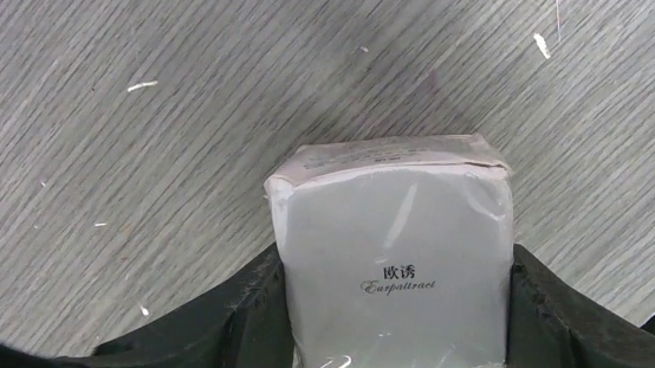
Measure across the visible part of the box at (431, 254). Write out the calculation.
True size ≈ 5.3 cm
Edge pixels: (285, 267), (512, 247)
Size in pixels = √((512 - 285)² + (267 - 247)²) = 228 px
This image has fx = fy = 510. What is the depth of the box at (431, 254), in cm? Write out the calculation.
Distance from the camera = focal length × true size / size in pixels = 510 × 5.3 / 228 = 11.9 cm
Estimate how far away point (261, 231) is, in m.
0.169
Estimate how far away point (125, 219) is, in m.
0.167
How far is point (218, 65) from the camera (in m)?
0.156
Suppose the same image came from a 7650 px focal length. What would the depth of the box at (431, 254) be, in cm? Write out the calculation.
Distance from the camera = focal length × true size / size in pixels = 7650 × 5.3 / 228 = 177.8 cm
